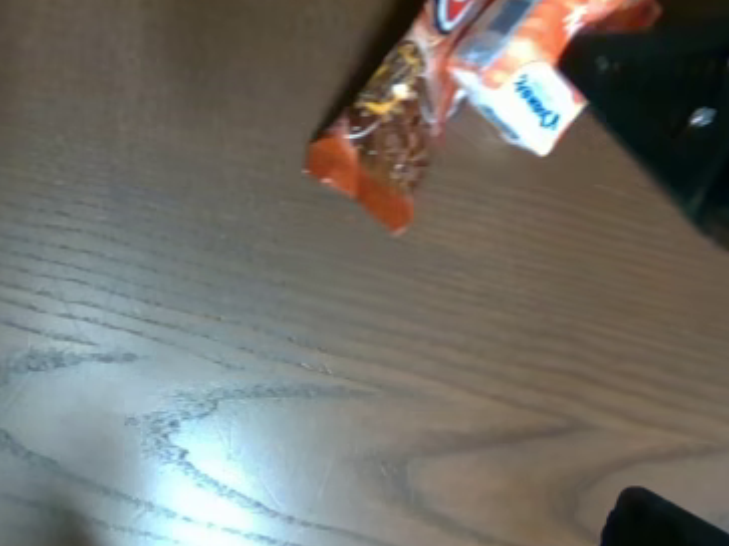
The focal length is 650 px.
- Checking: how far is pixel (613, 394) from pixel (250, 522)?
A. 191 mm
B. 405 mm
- A
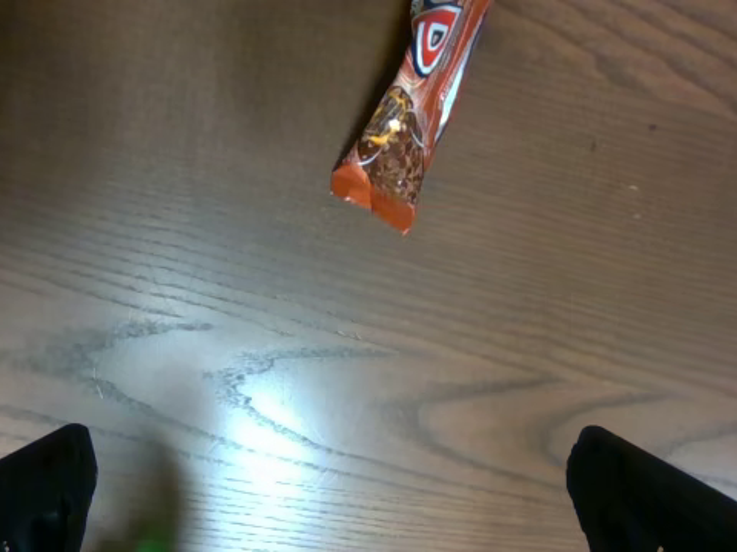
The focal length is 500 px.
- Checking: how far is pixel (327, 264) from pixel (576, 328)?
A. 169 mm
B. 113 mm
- A
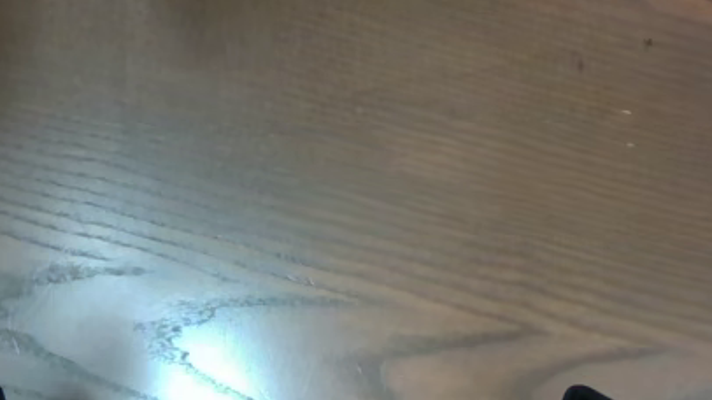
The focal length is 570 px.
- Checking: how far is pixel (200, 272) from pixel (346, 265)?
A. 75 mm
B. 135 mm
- A
